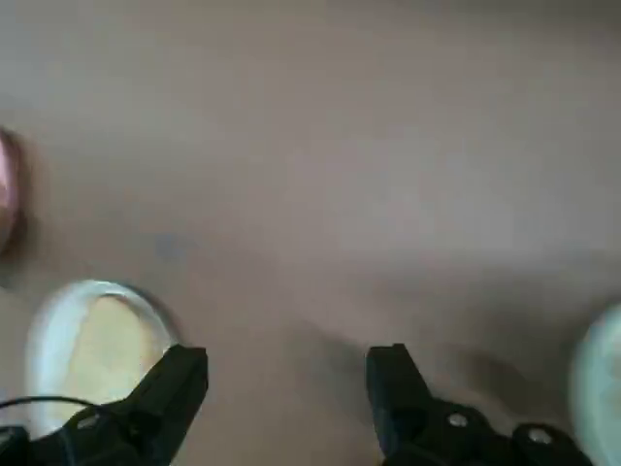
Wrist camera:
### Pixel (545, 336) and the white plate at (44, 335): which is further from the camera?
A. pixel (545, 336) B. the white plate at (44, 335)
B

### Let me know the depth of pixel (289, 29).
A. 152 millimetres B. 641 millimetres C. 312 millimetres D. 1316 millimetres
C

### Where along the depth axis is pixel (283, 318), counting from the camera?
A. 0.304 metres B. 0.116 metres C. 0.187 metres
A

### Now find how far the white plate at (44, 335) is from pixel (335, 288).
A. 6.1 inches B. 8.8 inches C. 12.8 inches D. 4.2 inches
C

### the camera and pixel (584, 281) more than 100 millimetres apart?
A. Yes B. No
A

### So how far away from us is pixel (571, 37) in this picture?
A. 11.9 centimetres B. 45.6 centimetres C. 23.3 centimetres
C

